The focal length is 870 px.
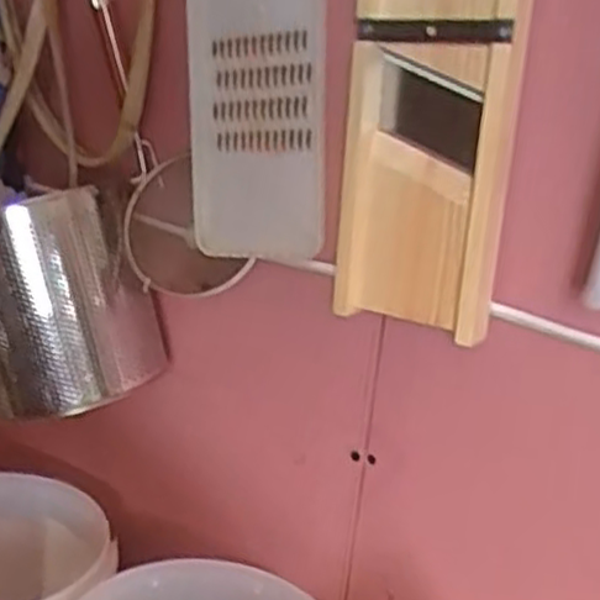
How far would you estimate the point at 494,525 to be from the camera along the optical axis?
0.56 metres

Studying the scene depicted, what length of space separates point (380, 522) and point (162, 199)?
0.29 meters

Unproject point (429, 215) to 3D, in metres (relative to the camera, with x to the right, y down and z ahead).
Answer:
(0.076, -0.050, 0.525)

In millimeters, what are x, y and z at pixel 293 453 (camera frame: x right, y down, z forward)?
(-6, 120, 669)

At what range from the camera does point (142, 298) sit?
2.218ft

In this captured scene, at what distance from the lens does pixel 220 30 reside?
61.1 cm

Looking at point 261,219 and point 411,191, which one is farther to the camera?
point 261,219

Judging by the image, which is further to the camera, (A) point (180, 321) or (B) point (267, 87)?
(A) point (180, 321)

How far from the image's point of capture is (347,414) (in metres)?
0.63

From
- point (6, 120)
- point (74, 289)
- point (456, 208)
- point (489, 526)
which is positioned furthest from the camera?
point (6, 120)

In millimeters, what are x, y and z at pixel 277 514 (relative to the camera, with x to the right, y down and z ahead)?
(-19, 172, 687)

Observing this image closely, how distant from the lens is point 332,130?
0.56m

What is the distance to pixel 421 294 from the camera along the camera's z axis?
0.53 metres

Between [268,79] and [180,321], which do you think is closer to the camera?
[268,79]

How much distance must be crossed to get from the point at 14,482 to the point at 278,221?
0.39 metres

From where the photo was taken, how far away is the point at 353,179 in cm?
55.5

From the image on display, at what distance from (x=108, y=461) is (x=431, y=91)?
18.37 inches

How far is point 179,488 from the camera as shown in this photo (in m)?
0.74

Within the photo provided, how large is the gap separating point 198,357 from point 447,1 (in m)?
0.33

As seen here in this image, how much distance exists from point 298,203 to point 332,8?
123mm

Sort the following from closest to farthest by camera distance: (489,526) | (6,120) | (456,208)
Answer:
1. (456,208)
2. (489,526)
3. (6,120)

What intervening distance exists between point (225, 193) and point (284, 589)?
0.32 m

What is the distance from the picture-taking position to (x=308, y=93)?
22.40 inches
